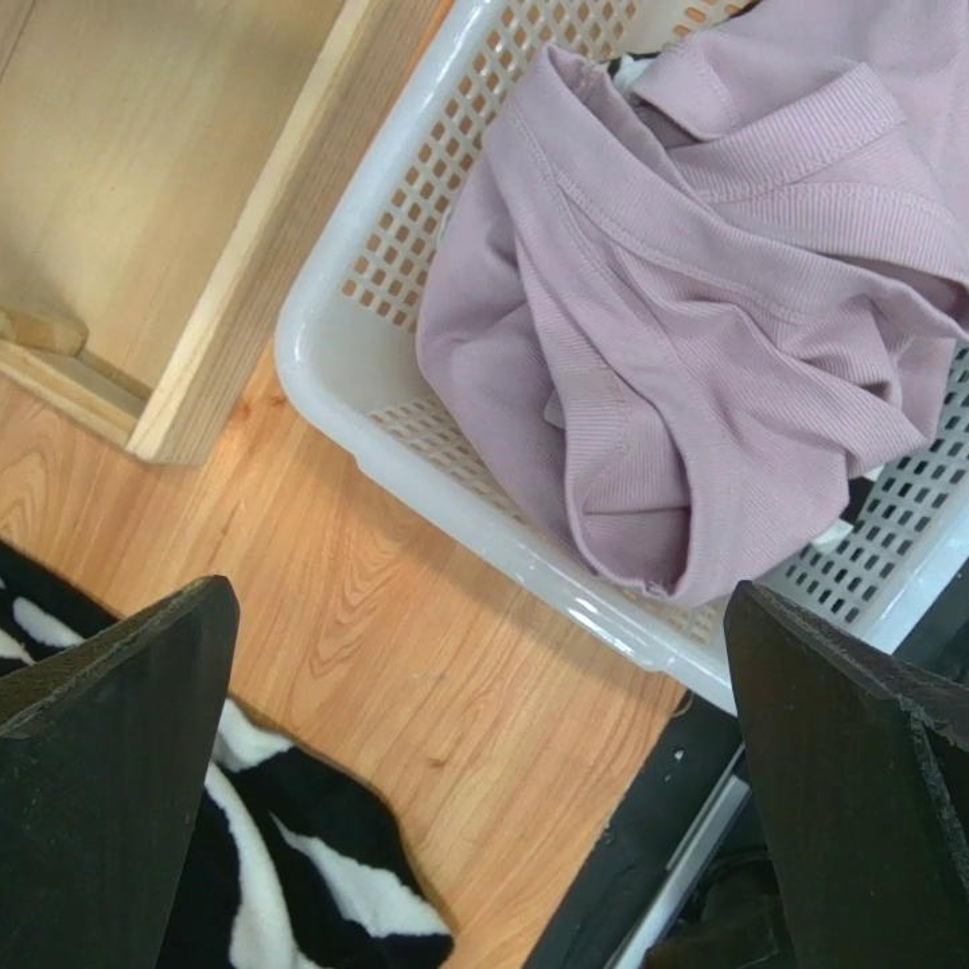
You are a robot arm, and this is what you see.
[request] Suppose the mauve knit garment at (708, 298) moved straight down the image without any sideways drift. Would it end up in the left half of the frame?
[reply] no
[request] If you kept only the pixel columns with index above width / 2, would the part of the mauve knit garment at (708, 298) still be visible?
[reply] yes
